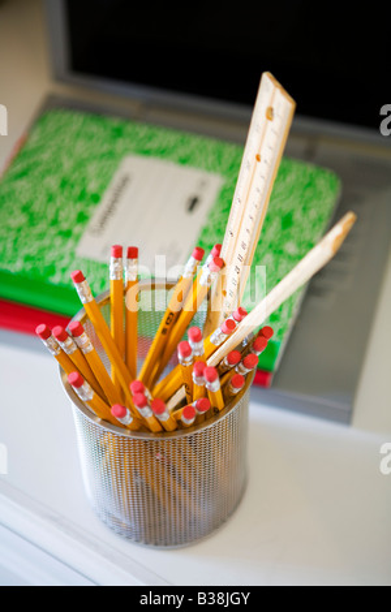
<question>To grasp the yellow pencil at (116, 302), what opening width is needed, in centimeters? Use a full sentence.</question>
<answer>Edge to edge, the yellow pencil at (116, 302) spans 0.7 centimeters.</answer>
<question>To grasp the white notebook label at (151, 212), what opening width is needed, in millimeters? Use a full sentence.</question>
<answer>Measured across, the white notebook label at (151, 212) comes to 110 millimeters.</answer>
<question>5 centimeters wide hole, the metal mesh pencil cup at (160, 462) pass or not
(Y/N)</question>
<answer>N</answer>
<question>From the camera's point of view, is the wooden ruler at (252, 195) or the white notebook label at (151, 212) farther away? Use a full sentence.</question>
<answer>Of the white notebook label at (151, 212) and the wooden ruler at (252, 195), the more remote from the camera is the white notebook label.</answer>
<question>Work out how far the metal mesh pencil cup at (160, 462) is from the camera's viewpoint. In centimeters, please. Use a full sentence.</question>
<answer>The metal mesh pencil cup at (160, 462) lies at roughly 70.0 centimeters from the camera.</answer>
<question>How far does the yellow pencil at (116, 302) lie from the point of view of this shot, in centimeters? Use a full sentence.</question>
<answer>The distance between the lens and the yellow pencil at (116, 302) is 70.8 centimeters.</answer>
